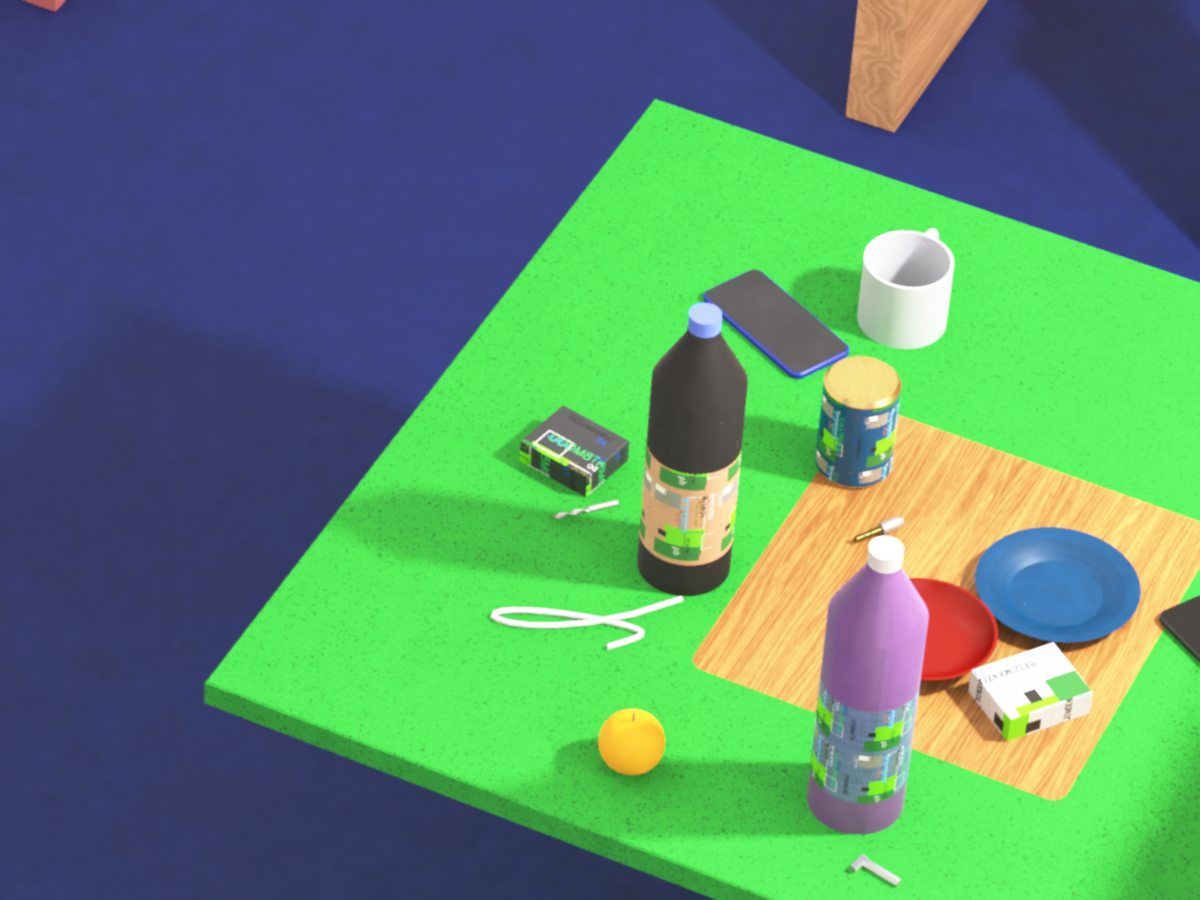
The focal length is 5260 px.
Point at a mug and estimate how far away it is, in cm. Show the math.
Location: (905, 289)
Opposite edges: (898, 348), (912, 231)
Size in pixels = √((912 − 898)² + (348 − 231)²) = 118 px
True size ≈ 11.9 cm
Distance from the camera = focal length × true size / size in pixels = 5260 × 11.9 / 118 = 530.5 cm
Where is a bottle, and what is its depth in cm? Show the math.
Location: (868, 696)
Opposite edges: (820, 679), (918, 691)
Size in pixels = √((918 − 820)² + (691 − 679)²) = 99 px
True size ≈ 8.6 cm
Distance from the camera = focal length × true size / size in pixels = 5260 × 8.6 / 99 = 456.9 cm
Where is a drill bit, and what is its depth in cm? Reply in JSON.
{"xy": [587, 509], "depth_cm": 498.1}
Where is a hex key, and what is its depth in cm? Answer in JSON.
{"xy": [874, 869], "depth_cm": 465.5}
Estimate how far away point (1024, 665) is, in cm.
482.2
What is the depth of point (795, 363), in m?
5.15
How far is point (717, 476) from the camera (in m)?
4.81
